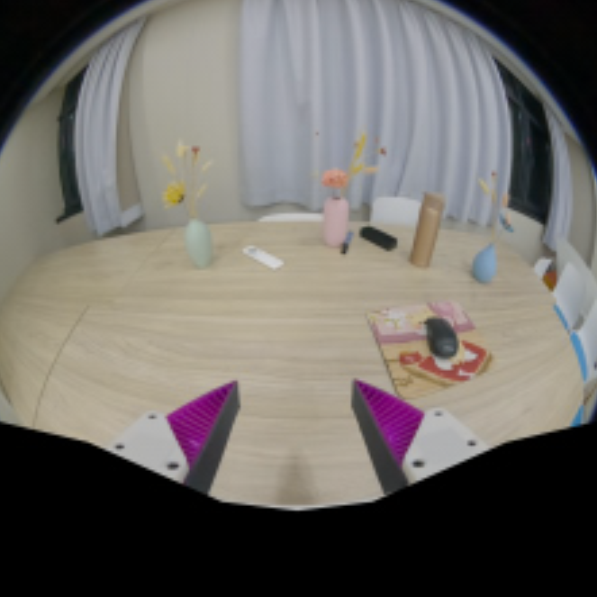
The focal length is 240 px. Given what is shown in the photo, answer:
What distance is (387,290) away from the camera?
533 millimetres

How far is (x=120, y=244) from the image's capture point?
783mm

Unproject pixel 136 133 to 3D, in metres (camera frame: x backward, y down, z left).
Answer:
(-0.830, -0.944, 0.931)

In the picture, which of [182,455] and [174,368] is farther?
[174,368]

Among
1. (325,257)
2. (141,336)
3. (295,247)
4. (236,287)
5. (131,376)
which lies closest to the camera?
(131,376)

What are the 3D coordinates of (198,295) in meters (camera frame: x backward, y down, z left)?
(-0.517, -0.006, 0.232)

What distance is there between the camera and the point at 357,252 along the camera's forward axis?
667 millimetres

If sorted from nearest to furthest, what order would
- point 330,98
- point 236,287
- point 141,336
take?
point 141,336
point 236,287
point 330,98

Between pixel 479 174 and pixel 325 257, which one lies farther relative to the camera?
pixel 479 174

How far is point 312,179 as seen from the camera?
0.997 meters

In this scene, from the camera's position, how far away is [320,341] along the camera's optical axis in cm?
41.9

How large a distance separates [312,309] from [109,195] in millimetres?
1323

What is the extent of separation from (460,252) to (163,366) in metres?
0.949

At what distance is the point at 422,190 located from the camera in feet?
3.604

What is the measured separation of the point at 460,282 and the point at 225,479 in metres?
0.710

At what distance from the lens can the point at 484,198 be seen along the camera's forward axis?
3.336 ft

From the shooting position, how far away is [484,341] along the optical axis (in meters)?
0.393

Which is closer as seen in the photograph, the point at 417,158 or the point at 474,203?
the point at 417,158

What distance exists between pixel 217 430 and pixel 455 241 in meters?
0.995

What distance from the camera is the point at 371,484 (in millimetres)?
222

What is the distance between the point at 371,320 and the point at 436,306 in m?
0.177

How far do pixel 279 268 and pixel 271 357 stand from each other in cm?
27.4

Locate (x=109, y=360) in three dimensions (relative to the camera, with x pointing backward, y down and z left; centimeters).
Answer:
(-35.4, 12.9, 38.9)
